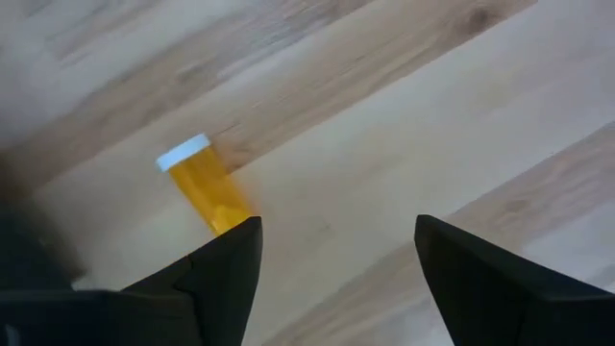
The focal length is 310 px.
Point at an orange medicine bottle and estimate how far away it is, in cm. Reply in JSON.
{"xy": [190, 161], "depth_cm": 16.5}
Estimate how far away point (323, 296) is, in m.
0.19
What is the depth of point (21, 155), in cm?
15.6
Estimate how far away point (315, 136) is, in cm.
17.1
